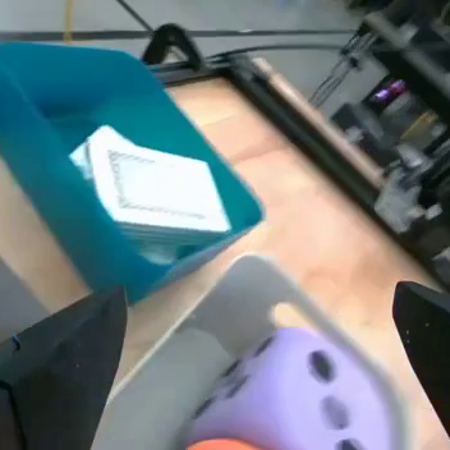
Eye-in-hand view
To bring the tool in line with the purple die at column 287, row 386, nudge it right.
In the gripper's own frame, the purple die at column 287, row 386's up/down displacement from the approach line is 3.3 in down.
The axial distance from the jaws to the purple die at column 287, row 386 is 2.4 in.
